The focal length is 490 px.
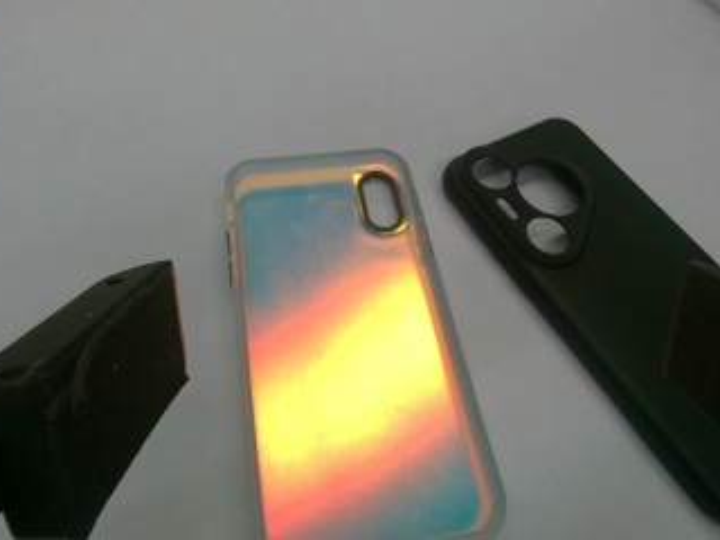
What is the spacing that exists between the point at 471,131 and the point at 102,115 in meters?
0.165

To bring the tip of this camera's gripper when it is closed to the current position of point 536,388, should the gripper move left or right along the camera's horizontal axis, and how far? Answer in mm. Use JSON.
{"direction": "right", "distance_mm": 50}

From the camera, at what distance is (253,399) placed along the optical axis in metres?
0.160

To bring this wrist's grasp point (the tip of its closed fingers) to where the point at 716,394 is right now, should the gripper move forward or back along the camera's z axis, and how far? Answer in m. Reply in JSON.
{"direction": "back", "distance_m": 0.032}

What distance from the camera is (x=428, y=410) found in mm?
163

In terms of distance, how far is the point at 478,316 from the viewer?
18.3 centimetres

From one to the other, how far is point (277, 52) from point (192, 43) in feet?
0.137

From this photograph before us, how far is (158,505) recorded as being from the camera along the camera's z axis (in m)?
0.142

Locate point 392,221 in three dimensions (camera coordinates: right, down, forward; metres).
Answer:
(0.013, -0.020, 0.199)

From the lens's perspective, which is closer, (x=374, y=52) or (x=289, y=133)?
(x=289, y=133)

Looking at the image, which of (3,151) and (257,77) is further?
(257,77)

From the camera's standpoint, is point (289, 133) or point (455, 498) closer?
point (455, 498)

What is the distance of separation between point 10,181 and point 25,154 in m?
0.014

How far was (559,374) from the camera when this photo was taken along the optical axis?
17.5 cm

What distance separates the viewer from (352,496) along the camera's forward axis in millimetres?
149

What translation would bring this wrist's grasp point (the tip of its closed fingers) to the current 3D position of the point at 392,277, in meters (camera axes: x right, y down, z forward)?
(0.000, 0.001, 0.075)

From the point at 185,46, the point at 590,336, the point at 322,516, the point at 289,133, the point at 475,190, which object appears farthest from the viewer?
the point at 185,46

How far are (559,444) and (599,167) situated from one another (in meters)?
0.123

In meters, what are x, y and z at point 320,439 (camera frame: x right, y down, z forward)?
(-0.012, 0.054, 0.156)

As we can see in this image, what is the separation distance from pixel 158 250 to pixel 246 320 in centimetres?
4.4

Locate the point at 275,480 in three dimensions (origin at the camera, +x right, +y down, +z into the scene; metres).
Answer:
(-0.026, 0.064, 0.149)

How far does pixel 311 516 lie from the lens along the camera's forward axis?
0.476ft

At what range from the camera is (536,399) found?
0.169 metres

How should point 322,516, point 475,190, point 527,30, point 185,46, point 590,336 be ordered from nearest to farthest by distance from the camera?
point 322,516 → point 590,336 → point 475,190 → point 185,46 → point 527,30

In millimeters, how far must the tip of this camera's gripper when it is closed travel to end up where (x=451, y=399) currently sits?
71

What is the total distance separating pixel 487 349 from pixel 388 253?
0.052m

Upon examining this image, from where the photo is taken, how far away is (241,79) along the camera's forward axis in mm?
232
